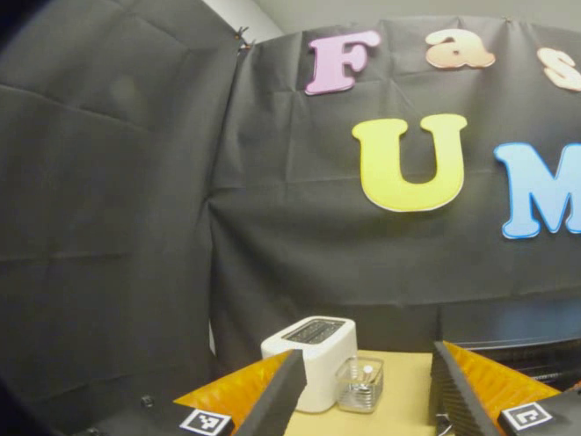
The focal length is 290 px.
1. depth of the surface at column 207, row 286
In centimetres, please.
87.0 centimetres.
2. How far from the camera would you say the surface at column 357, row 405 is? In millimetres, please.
438 millimetres.
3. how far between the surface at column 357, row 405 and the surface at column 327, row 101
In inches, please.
41.7 inches.
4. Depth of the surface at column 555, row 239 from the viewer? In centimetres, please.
52.7 centimetres.
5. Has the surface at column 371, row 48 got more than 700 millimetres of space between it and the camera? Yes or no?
Yes.
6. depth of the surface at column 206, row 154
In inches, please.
37.1 inches.
